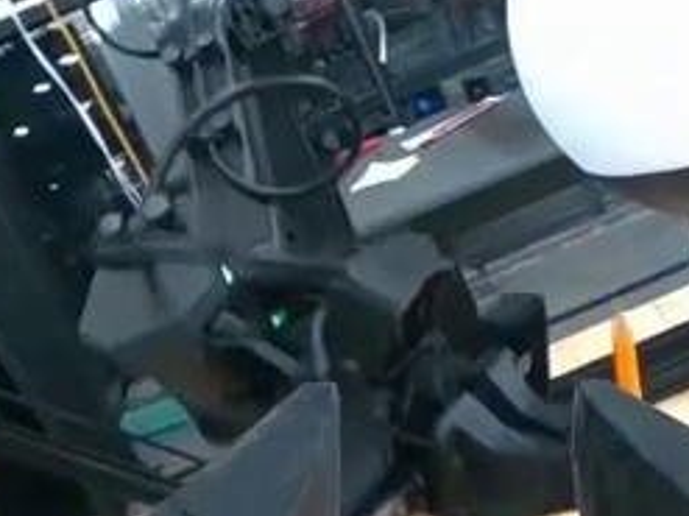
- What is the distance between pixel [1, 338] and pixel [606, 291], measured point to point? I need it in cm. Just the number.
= 190.6
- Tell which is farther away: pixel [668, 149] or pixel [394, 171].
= pixel [394, 171]
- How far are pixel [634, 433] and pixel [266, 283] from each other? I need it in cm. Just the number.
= 29.2
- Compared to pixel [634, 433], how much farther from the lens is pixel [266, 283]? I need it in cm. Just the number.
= 28.6
